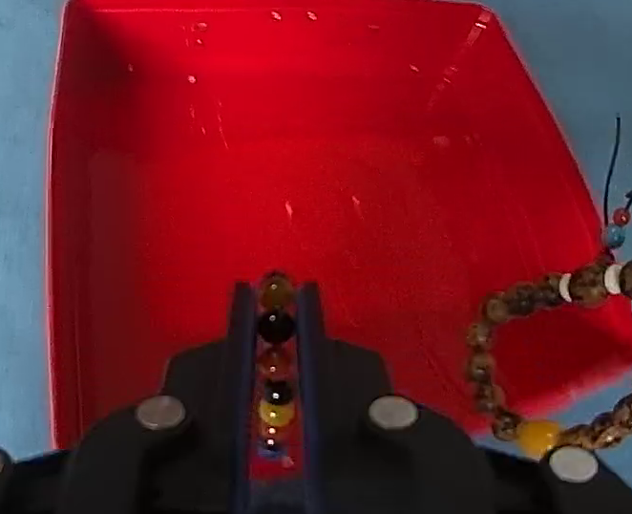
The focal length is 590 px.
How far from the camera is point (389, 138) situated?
1.133 ft

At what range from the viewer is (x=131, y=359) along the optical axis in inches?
9.87

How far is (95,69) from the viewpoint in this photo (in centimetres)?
28.1

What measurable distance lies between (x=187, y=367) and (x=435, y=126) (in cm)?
29.4

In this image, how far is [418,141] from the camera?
1.145 feet

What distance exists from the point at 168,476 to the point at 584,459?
0.187 feet

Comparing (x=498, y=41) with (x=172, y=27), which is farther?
(x=498, y=41)

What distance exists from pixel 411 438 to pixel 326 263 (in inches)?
8.69

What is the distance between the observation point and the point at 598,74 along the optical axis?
44.1 cm

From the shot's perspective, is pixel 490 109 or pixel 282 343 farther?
pixel 490 109

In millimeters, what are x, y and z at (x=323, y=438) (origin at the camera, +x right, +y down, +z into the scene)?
(1, 26, 82)

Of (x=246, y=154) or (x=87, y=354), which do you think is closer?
(x=87, y=354)

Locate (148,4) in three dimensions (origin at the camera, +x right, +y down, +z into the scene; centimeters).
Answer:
(-8.5, -12.7, 27.1)

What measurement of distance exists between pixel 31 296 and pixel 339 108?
206mm

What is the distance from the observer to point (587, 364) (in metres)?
0.25

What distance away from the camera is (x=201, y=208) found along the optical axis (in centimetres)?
29.4

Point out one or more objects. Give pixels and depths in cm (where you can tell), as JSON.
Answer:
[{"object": "red tray", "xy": [178, 221], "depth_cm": 28.7}, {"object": "multicolour bead bracelet", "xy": [276, 374]}]

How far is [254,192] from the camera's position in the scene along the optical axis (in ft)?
1.00
